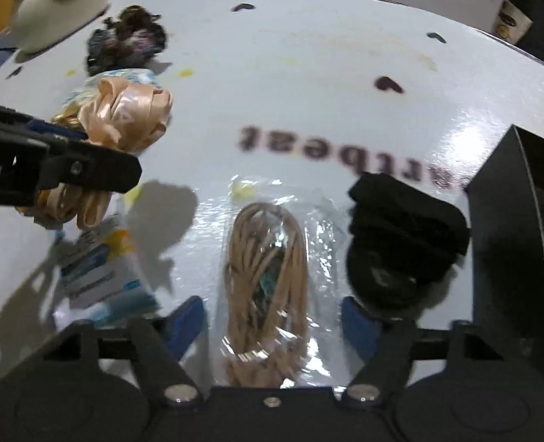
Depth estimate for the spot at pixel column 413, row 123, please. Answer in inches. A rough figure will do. Maybe 9 in.
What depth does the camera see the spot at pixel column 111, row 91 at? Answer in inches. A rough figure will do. About 5 in.
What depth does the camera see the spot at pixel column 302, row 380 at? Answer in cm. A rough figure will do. About 13 cm.
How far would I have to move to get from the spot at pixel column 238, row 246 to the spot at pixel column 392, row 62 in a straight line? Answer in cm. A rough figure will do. Estimated: 26 cm.
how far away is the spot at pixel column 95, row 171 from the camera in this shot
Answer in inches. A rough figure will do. Roughly 4 in.
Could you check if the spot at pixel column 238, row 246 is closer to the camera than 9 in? Yep.
